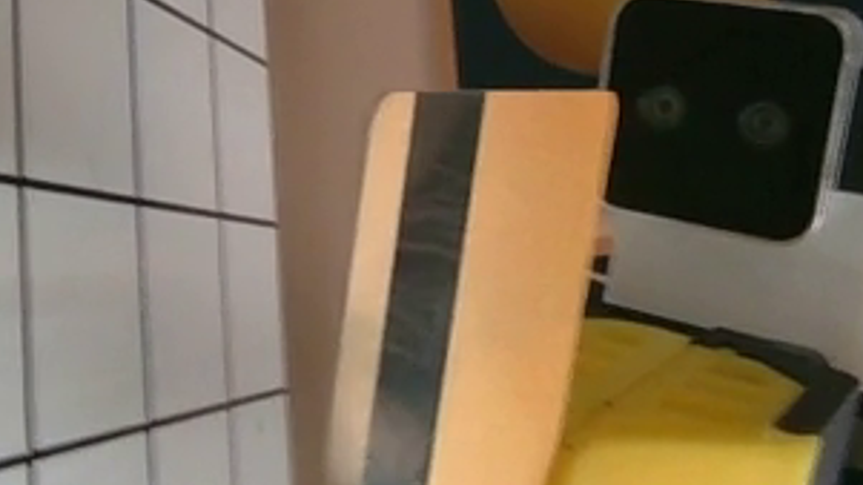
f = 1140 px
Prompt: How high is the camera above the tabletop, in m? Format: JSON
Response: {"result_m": 0.221}

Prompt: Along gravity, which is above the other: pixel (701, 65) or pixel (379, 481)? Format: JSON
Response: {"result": "pixel (701, 65)"}

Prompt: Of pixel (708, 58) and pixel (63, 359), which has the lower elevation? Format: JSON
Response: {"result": "pixel (63, 359)"}

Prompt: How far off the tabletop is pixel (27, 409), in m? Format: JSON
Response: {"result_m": 0.000}

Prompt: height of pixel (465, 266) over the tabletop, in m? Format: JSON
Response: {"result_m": 0.205}

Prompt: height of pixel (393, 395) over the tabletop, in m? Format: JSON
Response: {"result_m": 0.199}

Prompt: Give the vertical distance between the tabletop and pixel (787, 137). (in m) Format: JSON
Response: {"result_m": 0.245}

